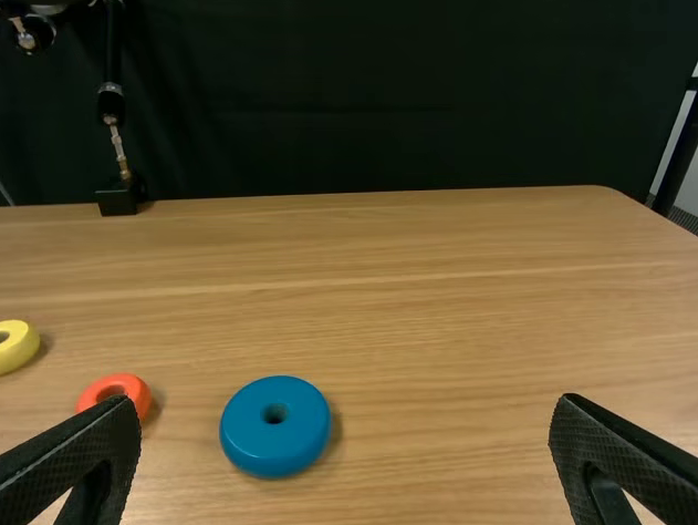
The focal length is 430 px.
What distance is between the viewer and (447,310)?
15.07 inches

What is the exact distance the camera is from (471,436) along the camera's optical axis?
270mm

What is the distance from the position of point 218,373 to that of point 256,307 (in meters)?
0.083

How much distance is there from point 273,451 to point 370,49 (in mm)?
576

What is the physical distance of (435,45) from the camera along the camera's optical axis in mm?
633

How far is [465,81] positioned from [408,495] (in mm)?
607

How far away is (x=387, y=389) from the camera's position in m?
0.304

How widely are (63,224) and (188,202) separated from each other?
15.5 centimetres

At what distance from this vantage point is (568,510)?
231 mm

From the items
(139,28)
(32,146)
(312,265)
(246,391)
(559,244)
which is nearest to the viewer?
(246,391)

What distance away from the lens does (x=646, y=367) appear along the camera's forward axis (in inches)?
12.77

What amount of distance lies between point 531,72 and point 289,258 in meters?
0.494

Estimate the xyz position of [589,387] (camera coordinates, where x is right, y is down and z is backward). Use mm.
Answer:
(172, 89, -307)

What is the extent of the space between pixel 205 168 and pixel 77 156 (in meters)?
0.193

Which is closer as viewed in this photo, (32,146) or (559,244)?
(559,244)

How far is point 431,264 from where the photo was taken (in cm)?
45.3

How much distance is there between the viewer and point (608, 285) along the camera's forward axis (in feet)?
1.382

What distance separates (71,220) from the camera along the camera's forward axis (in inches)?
21.19

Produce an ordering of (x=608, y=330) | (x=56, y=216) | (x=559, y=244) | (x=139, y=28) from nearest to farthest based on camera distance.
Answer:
(x=608, y=330) < (x=559, y=244) < (x=56, y=216) < (x=139, y=28)

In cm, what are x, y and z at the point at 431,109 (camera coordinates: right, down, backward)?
(13.1, -24.2, -67.9)

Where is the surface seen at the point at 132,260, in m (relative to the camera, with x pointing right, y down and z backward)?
(-0.232, -0.002, -0.453)

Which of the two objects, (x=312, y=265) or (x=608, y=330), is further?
(x=312, y=265)
